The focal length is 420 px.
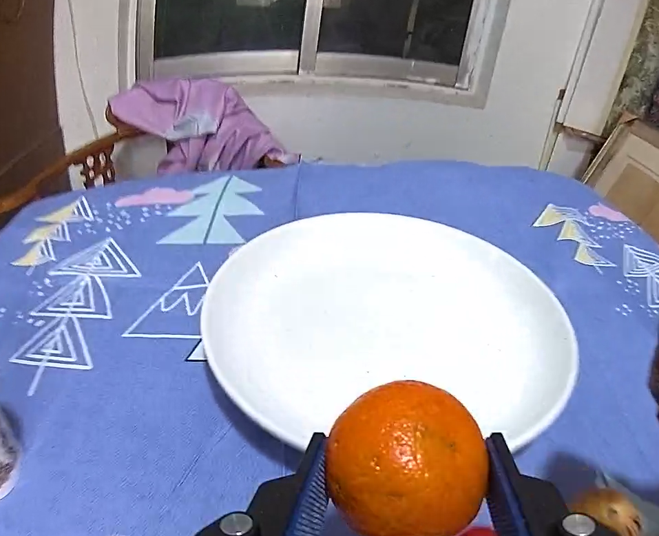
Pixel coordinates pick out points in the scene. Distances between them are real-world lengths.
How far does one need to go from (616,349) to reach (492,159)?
49.25 inches

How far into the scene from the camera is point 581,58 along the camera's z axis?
115.8cm

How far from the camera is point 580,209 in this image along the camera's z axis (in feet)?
1.674

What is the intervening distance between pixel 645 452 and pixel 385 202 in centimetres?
36.1

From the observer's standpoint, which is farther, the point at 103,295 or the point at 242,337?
the point at 103,295

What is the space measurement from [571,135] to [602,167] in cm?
16.8

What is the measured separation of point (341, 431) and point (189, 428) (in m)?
0.168

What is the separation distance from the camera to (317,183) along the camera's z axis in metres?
0.495

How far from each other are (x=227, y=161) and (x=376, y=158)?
59.9 cm

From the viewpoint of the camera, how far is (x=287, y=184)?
485mm

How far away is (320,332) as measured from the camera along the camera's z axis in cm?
29.6

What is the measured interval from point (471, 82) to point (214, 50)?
876mm

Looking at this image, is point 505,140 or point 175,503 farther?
point 505,140

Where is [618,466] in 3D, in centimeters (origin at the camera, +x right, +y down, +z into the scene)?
(18.8, 12.6, 20.7)

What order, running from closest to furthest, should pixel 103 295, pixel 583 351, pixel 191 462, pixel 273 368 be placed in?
pixel 191 462
pixel 273 368
pixel 583 351
pixel 103 295

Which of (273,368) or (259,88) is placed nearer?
(273,368)

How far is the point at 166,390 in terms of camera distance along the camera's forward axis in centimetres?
25.5

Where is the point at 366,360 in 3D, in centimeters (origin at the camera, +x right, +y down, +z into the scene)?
(2.4, 6.1, 27.6)

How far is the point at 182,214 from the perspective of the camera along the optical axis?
1.418 feet

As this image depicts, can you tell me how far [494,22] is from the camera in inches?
46.47

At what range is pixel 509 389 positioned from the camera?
25.2 centimetres

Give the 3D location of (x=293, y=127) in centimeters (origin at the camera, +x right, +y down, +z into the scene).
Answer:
(-12.4, -44.5, 129.5)

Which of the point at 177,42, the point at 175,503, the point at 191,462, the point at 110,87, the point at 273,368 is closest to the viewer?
the point at 175,503
